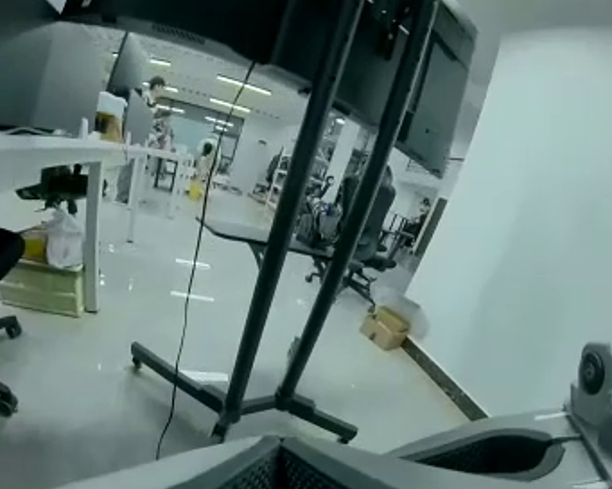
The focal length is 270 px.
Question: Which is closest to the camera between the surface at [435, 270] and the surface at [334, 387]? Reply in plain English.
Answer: The nearer one is the surface at [334, 387].

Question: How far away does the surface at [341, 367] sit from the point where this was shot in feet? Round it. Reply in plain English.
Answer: Roughly 4 feet.

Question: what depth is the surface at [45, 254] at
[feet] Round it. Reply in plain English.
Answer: 3 feet from the camera.

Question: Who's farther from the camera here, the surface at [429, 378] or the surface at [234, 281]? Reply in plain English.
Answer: The surface at [234, 281] is the more distant one.

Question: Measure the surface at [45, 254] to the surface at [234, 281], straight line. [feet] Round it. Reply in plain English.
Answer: It's about 4 feet.

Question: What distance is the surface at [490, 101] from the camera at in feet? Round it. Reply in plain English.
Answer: Looks like 5 feet.

